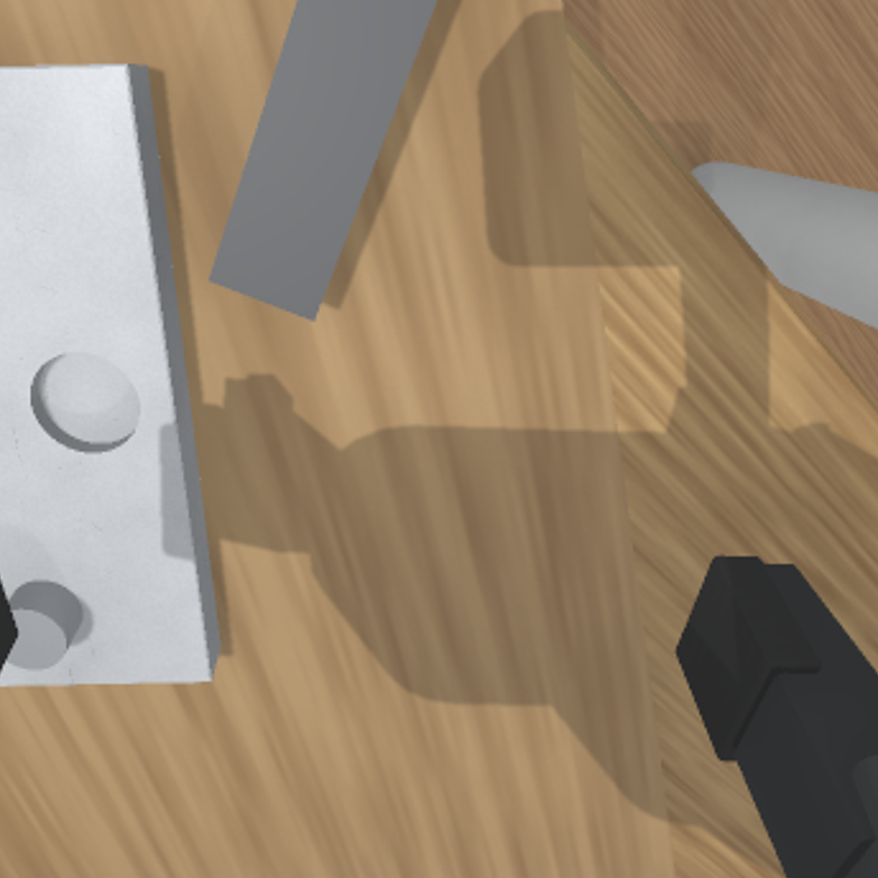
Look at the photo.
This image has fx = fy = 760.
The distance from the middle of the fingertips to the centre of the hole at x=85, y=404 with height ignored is 6.1 cm.
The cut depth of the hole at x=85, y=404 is 0.5 cm.
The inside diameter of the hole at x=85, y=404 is 2.4 cm.
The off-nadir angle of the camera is 25°.
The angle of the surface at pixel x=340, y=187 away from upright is 90°.
